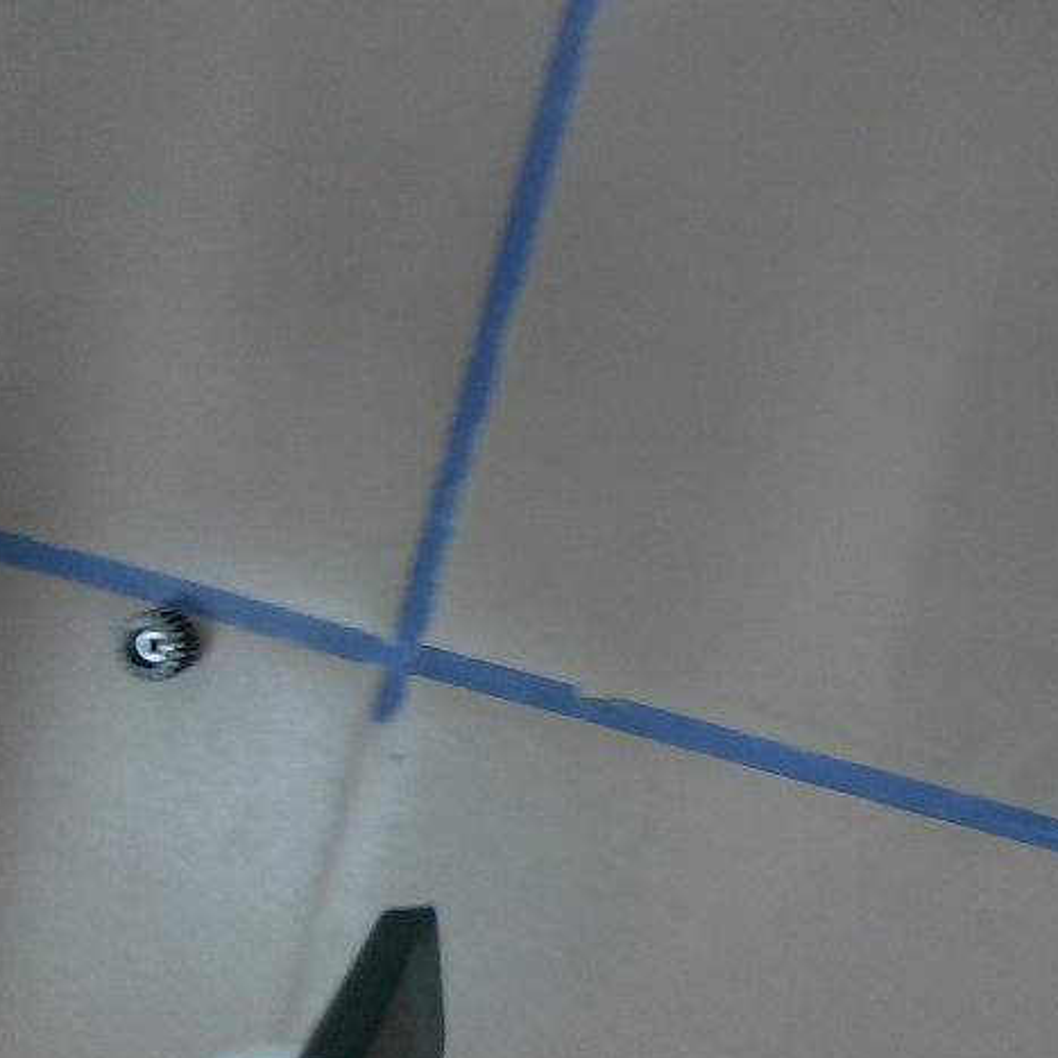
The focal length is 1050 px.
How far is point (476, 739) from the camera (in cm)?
32.3
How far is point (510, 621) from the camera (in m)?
0.319
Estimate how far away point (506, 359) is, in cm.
31.1
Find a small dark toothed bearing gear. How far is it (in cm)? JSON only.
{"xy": [159, 640], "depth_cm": 32.4}
